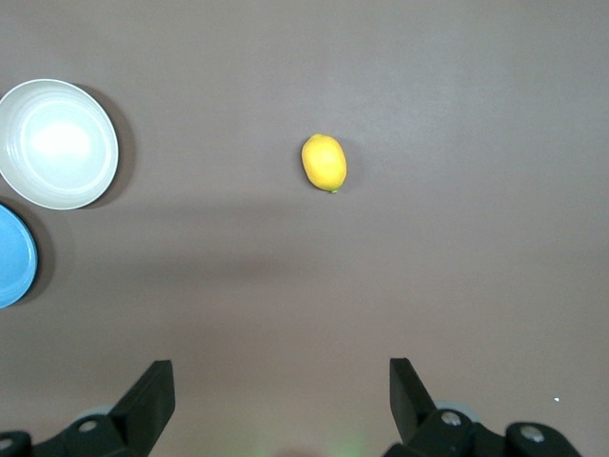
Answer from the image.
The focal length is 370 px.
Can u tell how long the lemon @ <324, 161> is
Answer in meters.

Somewhere around 0.091 m.

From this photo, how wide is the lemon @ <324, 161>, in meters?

0.062 m wide.

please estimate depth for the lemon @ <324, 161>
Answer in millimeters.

About 534 mm.

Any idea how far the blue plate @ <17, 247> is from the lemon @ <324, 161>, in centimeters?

approx 52.2 cm

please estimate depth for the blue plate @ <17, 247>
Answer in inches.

It's 23.6 in away.

